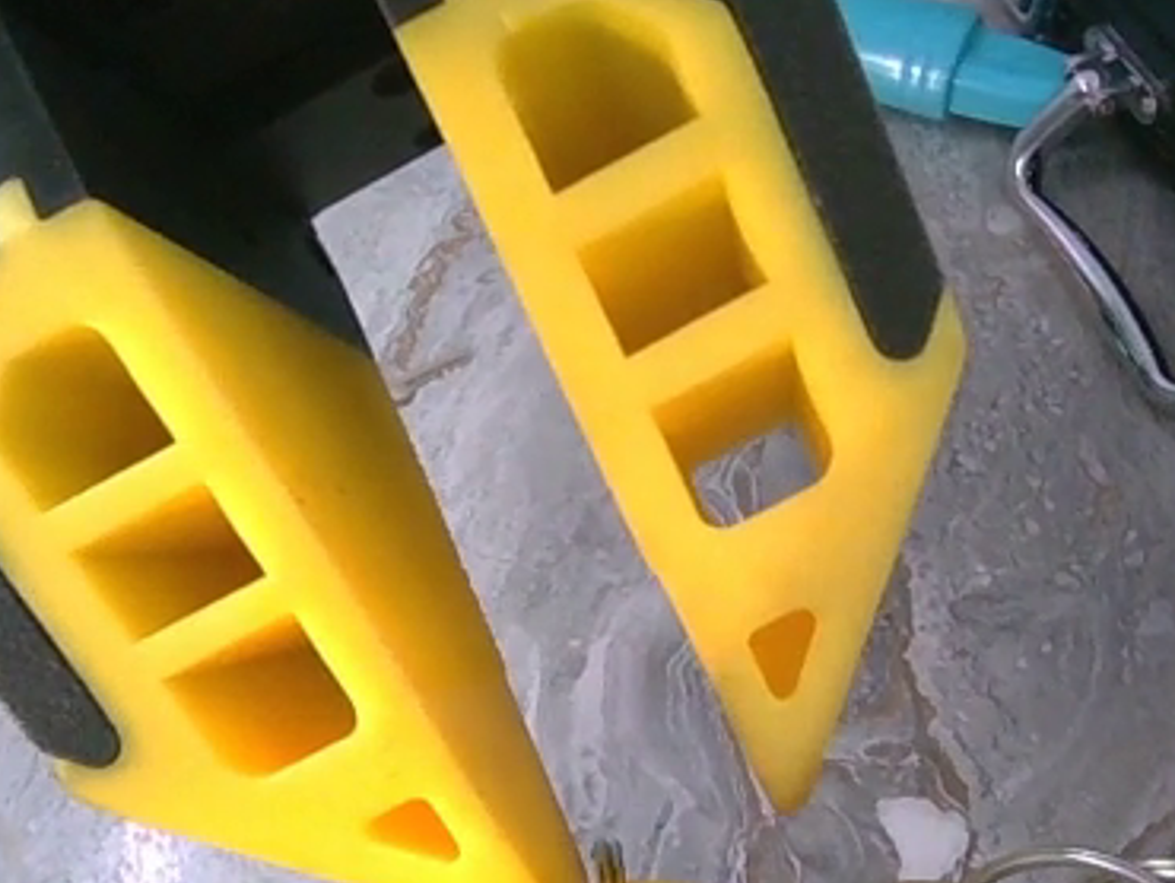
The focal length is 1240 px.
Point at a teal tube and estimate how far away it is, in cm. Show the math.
Pixel: (944, 42)
Edges: (921, 116), (953, 3)
Size in the image = √((953 − 921)² + (116 − 3)²) = 117 px
Real size ≈ 3.2 cm
Depth = focal length × real size / size in the image = 1240 × 3.2 / 117 = 33.9 cm
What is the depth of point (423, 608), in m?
0.103
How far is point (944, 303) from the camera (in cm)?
8.4
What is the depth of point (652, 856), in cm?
26.6
